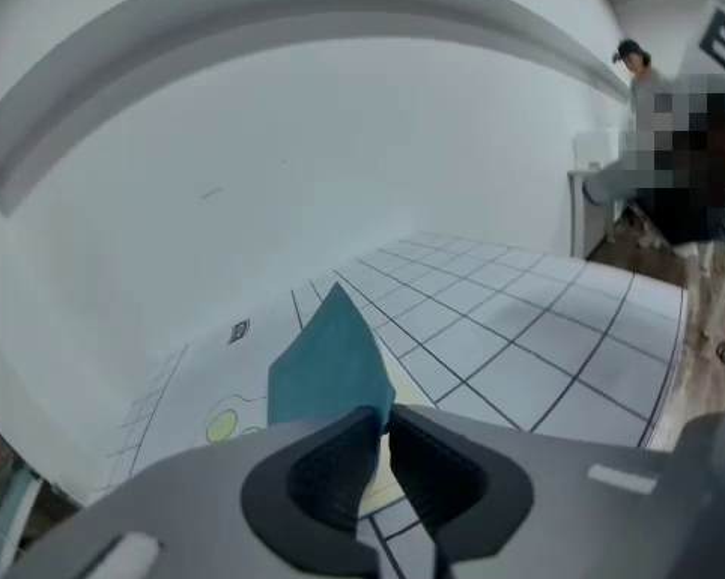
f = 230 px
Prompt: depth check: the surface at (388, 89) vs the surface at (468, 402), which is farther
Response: surface at (388, 89)

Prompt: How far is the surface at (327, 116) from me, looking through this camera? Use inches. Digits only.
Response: 18.5

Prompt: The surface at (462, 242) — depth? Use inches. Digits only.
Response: 17.7

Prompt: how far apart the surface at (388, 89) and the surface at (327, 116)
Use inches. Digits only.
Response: 7.7

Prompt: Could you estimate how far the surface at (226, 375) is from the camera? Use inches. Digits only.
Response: 12.3

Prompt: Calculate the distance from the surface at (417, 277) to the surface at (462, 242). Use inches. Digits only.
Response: 6.2

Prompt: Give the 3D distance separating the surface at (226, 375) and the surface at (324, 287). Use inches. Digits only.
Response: 9.8

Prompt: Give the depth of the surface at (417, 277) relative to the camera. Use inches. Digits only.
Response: 15.0

